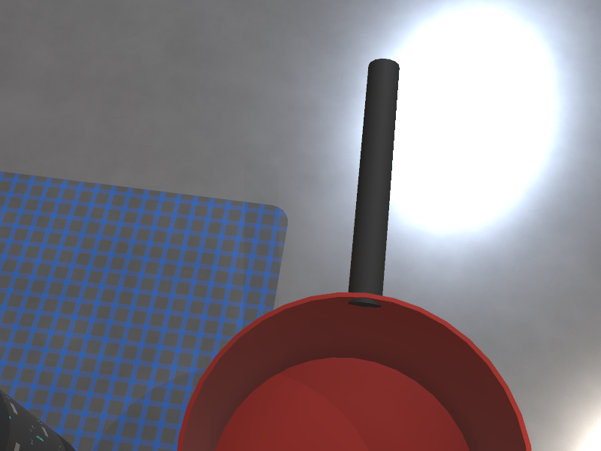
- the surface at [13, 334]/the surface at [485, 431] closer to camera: the surface at [485, 431]
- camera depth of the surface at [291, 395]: 21 inches
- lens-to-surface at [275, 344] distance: 19 inches
